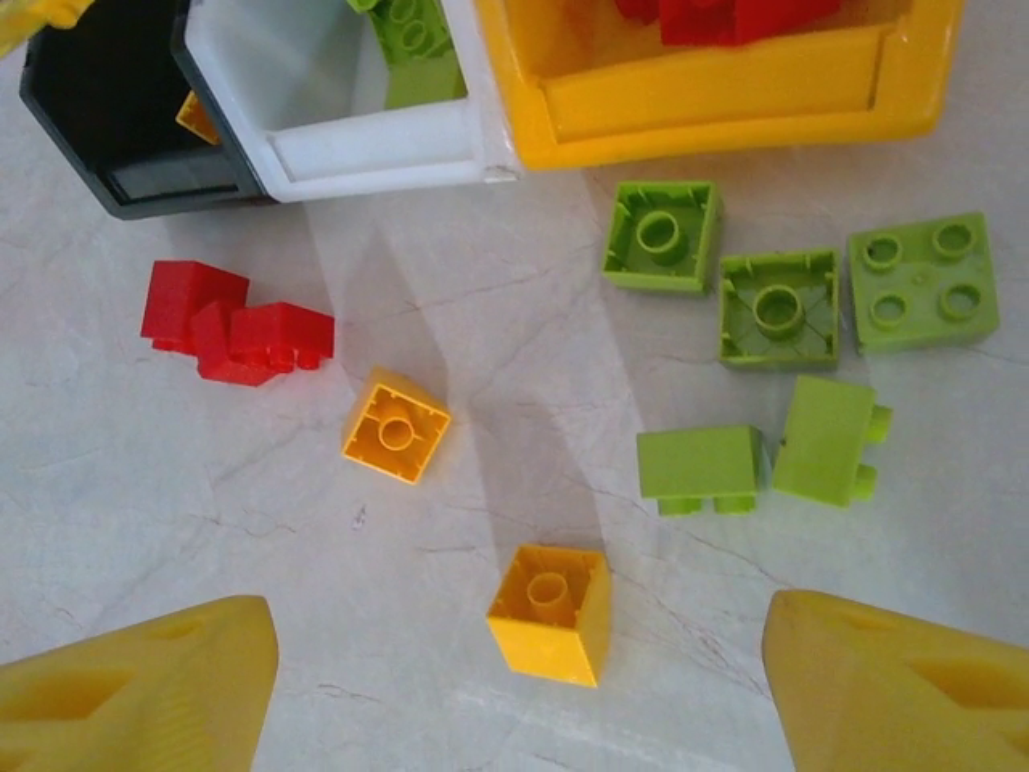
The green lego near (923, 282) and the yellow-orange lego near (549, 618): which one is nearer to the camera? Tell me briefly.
That would be the green lego.
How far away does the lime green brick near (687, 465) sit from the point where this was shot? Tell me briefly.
17.7 cm from the camera.
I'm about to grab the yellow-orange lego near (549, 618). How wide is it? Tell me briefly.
About 3.9 cm across.
